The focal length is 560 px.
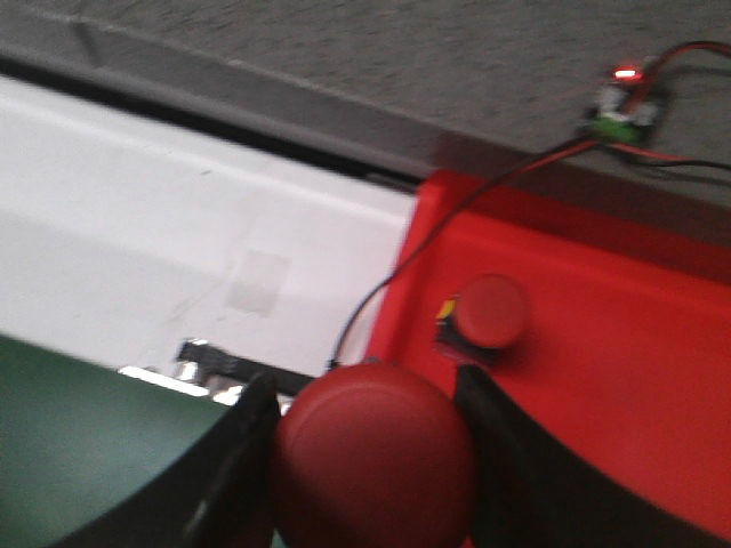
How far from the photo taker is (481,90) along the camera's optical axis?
0.301 m

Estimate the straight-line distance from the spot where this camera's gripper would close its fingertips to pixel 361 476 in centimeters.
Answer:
2.6

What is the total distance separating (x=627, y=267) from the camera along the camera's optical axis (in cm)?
36.2

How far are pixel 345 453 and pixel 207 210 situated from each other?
1.008 ft

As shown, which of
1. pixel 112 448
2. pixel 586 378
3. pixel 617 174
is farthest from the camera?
pixel 586 378

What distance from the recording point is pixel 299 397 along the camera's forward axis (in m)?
0.100

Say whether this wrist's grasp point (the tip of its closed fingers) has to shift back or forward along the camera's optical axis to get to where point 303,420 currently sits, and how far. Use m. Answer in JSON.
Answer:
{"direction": "back", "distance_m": 0.022}

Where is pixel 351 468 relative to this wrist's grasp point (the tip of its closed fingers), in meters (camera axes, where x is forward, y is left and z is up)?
(-0.026, 0.005, -0.001)

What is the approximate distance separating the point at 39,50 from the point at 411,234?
0.264 m

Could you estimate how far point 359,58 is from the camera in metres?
0.306

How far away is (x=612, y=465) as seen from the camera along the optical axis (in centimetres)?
32.0

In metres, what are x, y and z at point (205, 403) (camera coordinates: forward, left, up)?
(0.261, 0.072, -0.066)

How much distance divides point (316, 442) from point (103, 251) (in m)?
0.314

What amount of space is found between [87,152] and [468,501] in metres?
0.380

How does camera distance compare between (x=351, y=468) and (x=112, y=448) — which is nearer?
(x=351, y=468)

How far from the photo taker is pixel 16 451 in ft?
0.840

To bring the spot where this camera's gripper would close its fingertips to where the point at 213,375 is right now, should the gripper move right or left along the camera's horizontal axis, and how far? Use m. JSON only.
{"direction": "left", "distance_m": 0.078}

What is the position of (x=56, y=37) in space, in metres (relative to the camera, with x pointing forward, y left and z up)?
(0.328, 0.177, 0.130)

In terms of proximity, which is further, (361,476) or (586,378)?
(586,378)

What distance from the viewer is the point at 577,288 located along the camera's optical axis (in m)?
0.358

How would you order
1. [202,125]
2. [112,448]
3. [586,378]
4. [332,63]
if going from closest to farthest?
1. [112,448]
2. [332,63]
3. [586,378]
4. [202,125]

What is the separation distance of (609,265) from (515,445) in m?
0.314

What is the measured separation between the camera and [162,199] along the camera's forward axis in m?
0.377

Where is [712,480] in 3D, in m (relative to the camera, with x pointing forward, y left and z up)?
(0.319, -0.197, -0.123)

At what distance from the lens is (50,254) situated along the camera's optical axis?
1.183ft

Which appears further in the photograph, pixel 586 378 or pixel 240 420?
pixel 586 378

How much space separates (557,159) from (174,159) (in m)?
0.251
